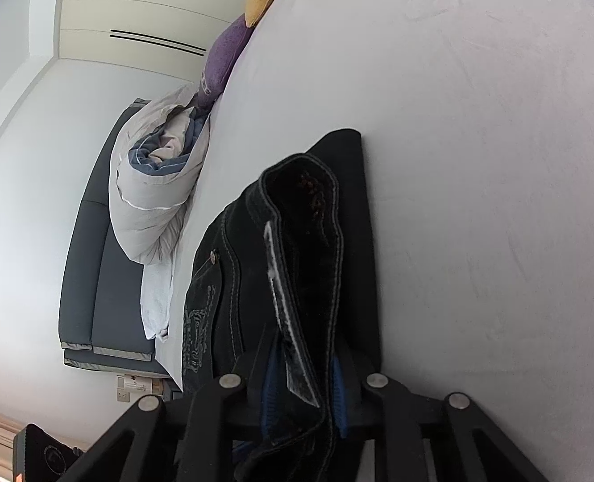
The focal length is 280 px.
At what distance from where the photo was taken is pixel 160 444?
2.00 inches

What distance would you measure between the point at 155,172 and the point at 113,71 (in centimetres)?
205.7

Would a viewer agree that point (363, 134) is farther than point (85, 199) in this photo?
No

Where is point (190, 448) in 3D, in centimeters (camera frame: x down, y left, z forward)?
(4.7, 2.5, 4.6)

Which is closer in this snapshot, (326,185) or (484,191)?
(484,191)

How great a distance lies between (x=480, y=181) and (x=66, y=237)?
6.266 feet

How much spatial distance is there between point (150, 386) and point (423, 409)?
5.721 ft

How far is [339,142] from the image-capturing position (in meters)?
0.140

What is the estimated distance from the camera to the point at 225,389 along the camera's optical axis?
71 millimetres

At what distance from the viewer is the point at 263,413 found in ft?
0.213

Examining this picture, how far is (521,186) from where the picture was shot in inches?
2.46

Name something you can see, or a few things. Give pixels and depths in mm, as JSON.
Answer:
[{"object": "rolled grey duvet", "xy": [154, 199], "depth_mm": 770}, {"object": "dark headboard", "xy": [96, 283], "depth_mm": 1240}, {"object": "pants", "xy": [301, 225], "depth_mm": 131}, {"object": "sheet", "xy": [502, 172], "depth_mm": 69}]

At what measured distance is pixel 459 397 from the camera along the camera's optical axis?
63mm

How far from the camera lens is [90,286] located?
3.989 feet

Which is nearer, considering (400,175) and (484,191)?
(484,191)

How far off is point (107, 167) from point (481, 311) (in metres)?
1.926

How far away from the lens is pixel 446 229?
0.088 meters

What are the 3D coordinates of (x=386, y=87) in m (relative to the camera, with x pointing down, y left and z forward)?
(-0.085, -0.048, 0.128)
